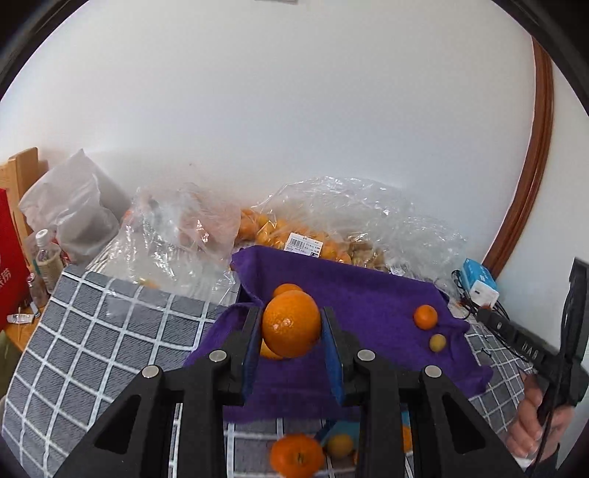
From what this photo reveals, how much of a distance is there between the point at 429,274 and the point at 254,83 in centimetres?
52.5

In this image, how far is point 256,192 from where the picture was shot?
1.423 feet

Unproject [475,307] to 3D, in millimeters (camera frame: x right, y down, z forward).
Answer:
(435, 125, 391)

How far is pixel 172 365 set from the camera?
177 millimetres

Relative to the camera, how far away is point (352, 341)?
87mm

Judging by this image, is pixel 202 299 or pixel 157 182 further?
pixel 157 182

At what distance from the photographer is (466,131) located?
1.147 feet

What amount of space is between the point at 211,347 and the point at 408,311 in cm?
29.9

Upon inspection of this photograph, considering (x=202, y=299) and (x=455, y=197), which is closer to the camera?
(x=202, y=299)

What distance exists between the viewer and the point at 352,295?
0.329 meters

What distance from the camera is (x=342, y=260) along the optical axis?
14.88 inches

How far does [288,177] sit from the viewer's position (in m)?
0.422

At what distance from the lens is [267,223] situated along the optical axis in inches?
14.85

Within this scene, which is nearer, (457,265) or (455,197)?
(455,197)

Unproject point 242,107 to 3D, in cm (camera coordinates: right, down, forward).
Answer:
(-8.9, -27.2, 34.6)

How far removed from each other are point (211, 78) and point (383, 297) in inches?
19.67

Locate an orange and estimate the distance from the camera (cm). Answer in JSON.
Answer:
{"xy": [291, 324], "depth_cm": 10.1}

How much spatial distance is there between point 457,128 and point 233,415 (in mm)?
630

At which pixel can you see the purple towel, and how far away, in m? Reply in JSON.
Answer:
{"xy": [368, 294], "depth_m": 0.338}
